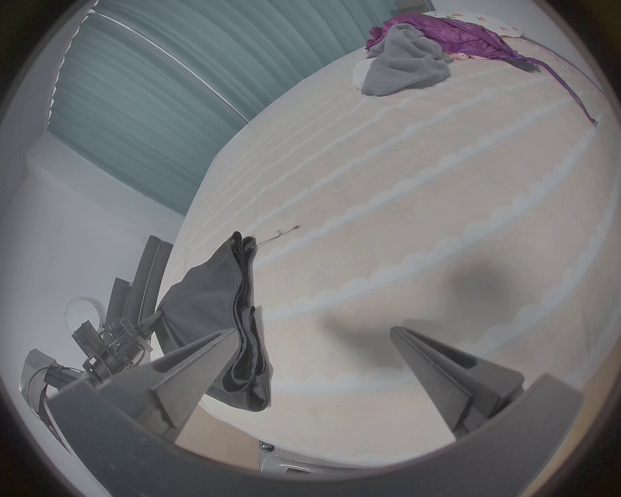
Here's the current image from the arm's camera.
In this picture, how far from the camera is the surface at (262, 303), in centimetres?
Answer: 19.6 cm
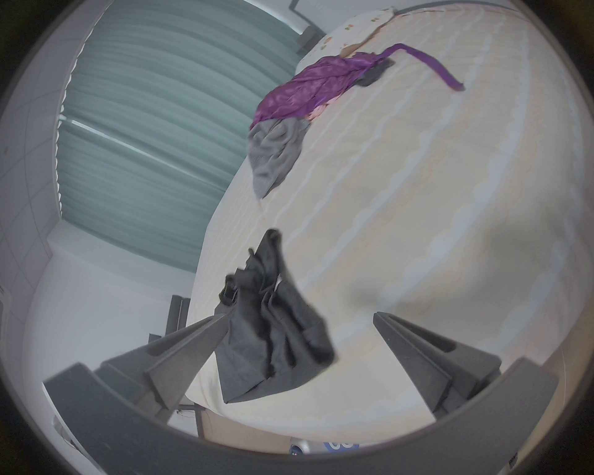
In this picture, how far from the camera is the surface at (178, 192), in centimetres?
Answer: 150.0 cm
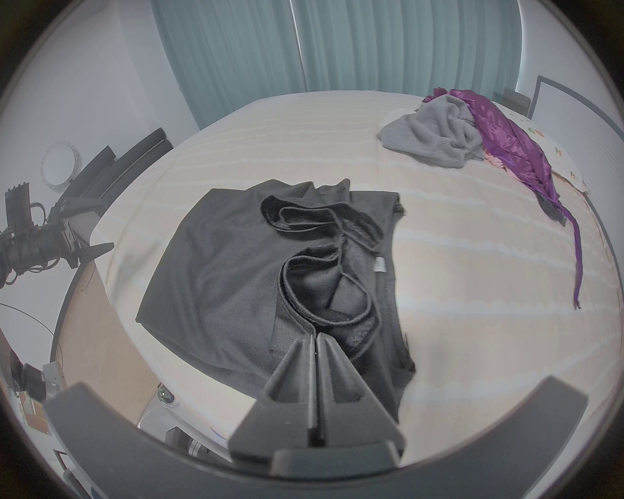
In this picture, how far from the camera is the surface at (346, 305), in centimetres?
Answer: 12.5 cm
